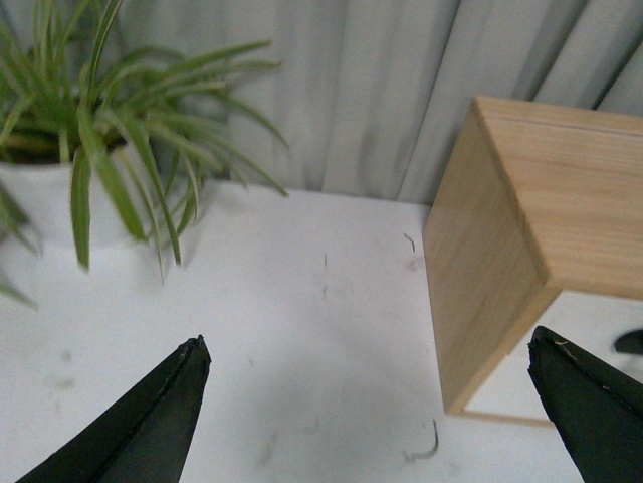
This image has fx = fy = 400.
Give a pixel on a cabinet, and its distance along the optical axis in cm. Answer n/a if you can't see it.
(x=531, y=221), 27.5 cm

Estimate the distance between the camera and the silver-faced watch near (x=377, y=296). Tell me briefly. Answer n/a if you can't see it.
n/a

